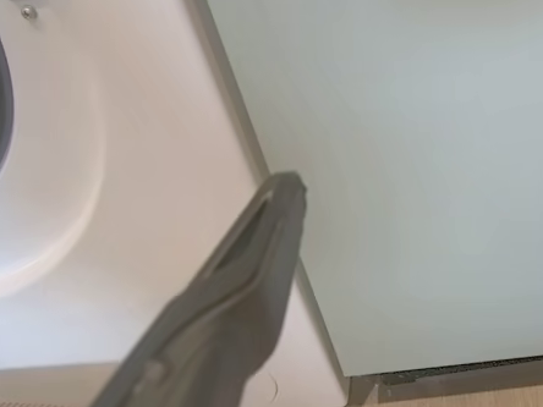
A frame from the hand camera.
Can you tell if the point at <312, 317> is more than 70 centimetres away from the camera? Nope
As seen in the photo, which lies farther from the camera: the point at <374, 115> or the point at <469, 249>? point at <469, 249>
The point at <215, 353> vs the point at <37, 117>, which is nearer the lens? point at <215, 353>
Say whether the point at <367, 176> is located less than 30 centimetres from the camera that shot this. Nope
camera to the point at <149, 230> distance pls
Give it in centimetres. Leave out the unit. 48.0
